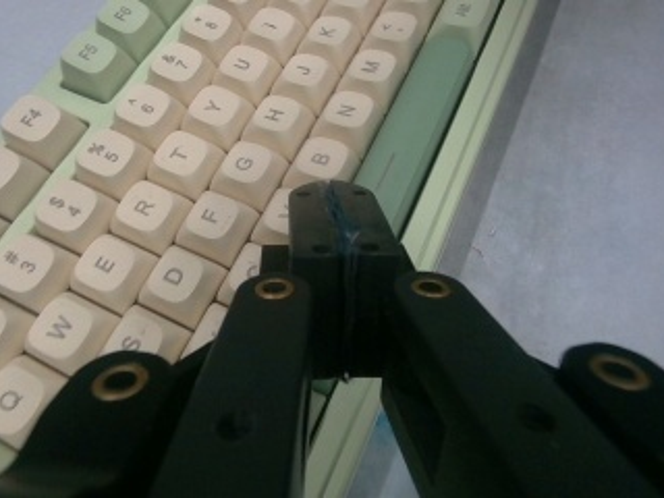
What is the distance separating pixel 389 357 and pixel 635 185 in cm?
11.8

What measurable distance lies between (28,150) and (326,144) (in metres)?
0.09

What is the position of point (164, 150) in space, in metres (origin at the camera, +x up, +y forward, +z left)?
(0.029, 0.128, 0.049)

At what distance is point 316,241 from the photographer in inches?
3.44

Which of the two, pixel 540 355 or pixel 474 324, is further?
pixel 540 355

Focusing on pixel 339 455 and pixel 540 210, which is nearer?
pixel 339 455

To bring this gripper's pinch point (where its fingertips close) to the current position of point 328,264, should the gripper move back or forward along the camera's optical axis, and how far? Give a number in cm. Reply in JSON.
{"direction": "back", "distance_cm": 2.4}

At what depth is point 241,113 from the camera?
0.14m

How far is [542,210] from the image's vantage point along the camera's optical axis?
150 millimetres

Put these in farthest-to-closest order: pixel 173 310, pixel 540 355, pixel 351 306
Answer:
pixel 540 355
pixel 173 310
pixel 351 306

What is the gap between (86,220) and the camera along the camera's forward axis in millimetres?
117

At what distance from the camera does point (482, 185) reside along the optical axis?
0.508 feet

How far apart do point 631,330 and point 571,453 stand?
0.10 meters

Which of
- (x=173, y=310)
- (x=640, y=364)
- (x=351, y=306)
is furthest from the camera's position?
(x=173, y=310)

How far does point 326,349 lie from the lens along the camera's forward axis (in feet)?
0.29

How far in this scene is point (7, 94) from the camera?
0.609ft

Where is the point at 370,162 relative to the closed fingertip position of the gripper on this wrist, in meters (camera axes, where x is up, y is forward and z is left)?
(0.020, 0.020, -0.013)

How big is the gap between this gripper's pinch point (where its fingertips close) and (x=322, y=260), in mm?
25

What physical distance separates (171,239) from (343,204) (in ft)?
0.17

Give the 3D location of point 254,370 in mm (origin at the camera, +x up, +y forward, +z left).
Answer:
(-16, 60, 10)

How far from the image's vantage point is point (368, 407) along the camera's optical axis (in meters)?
0.11

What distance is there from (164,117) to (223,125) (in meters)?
0.02

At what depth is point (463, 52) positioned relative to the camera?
0.471 ft

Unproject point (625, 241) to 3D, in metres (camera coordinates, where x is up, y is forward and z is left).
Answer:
(0.002, 0.144, -0.090)

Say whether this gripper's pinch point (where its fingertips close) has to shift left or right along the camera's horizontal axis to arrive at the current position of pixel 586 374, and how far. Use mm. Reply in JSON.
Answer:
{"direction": "right", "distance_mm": 37}

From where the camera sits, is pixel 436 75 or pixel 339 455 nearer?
pixel 339 455

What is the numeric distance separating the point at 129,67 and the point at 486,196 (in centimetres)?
12.5
